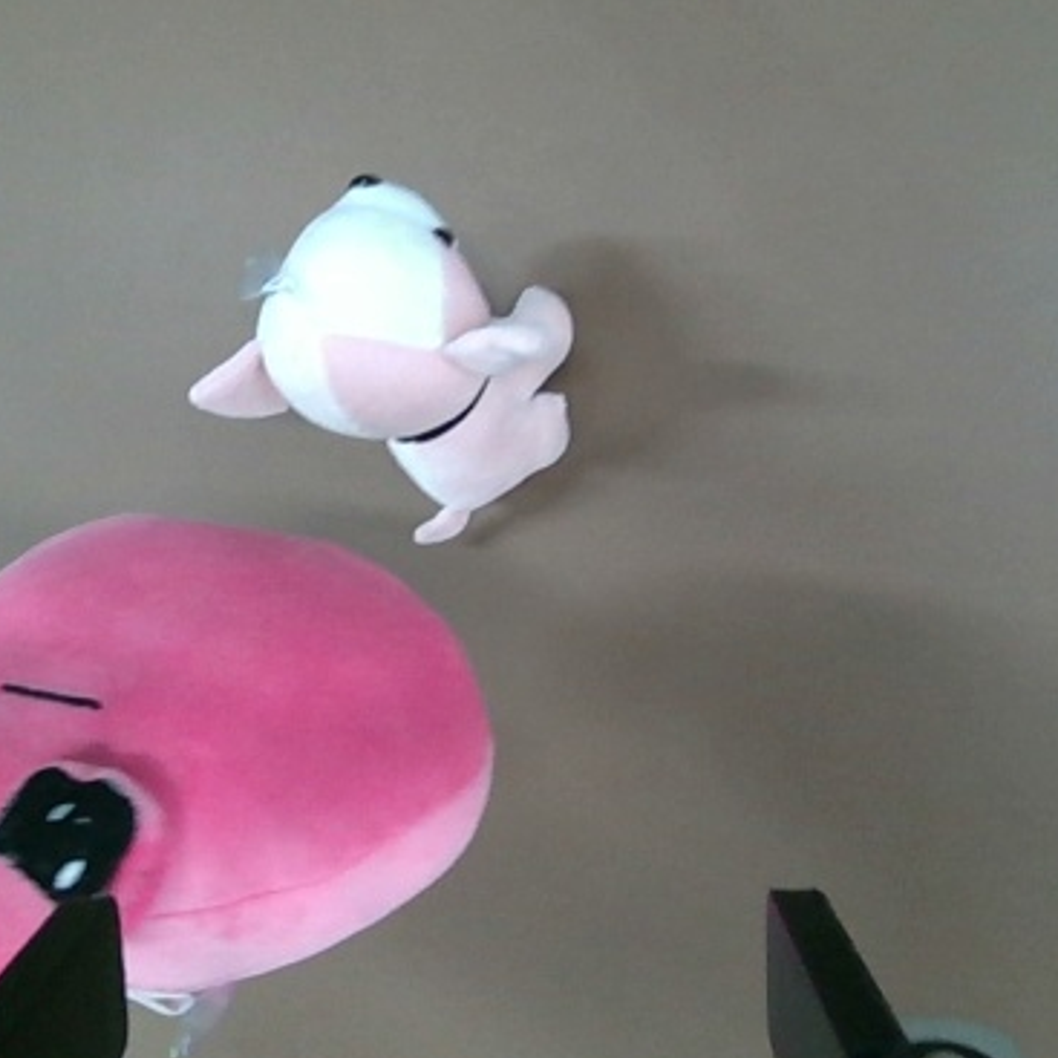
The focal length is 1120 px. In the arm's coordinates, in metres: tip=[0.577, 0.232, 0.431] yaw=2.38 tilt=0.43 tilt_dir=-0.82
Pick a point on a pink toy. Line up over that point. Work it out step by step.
Pink toy: at (381, 341)
Going straight down, the gripper lands at: (854, 551)
Error right in the picture ≈ -0.172 m
Error up in the picture ≈ 0.101 m
Picture right, in the arm's axes = (cos(yaw), sin(yaw)) = (cos(2.38), sin(2.38)) = (-0.724, 0.690)
Picture up, in the arm's axes = (-sin(yaw), cos(yaw)) = (-0.690, -0.724)
Move = error right × picture right + error up × picture up = -0.172 × (-0.724, 0.690) + 0.101 × (-0.690, -0.724) = (0.055, -0.192) m
New position = tip + move = (0.577, 0.232) + (0.055, -0.192) = (0.632, 0.040) m
Distance to move = √(0.055² + (-0.192)²) = 0.200 m
Lined up before the move (within 0.02 m)? 0.200 ≥ 0.02, so no
